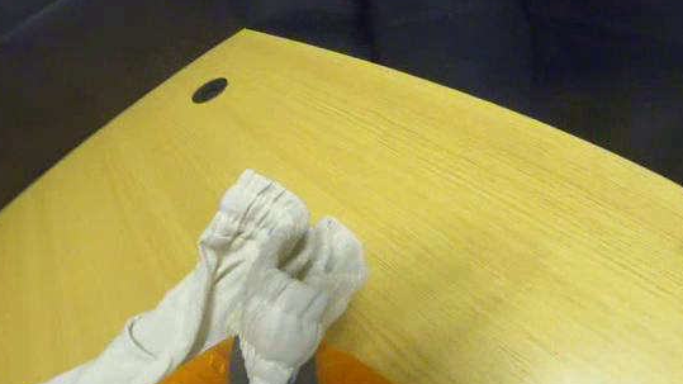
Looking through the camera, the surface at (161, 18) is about 20.1 inches away.
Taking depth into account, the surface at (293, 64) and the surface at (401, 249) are 12.7 inches apart.
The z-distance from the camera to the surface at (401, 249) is 9.0 inches.
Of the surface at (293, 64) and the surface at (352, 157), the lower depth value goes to the surface at (352, 157).
